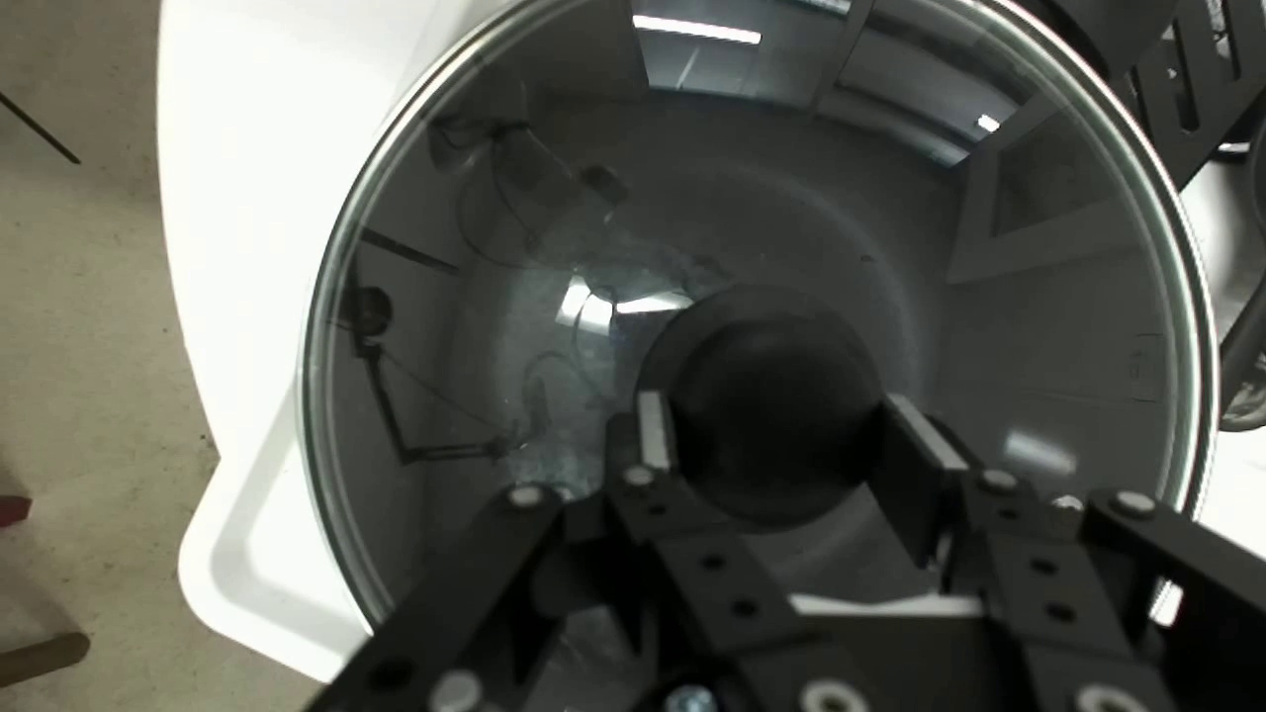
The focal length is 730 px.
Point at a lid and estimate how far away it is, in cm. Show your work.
Pixel: (859, 159)
Opposite edges: (307, 334), (1176, 207)
Size in the image = sqrt((1176 - 307)^2 + (334 - 207)^2) = 878 px
Actual size: about 23.8 cm
Depth = focal length * actual size / size in the image = 730 * 23.8 / 878 = 19.8 cm
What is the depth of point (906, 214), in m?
0.209
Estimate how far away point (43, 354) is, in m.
1.063
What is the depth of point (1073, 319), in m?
0.202
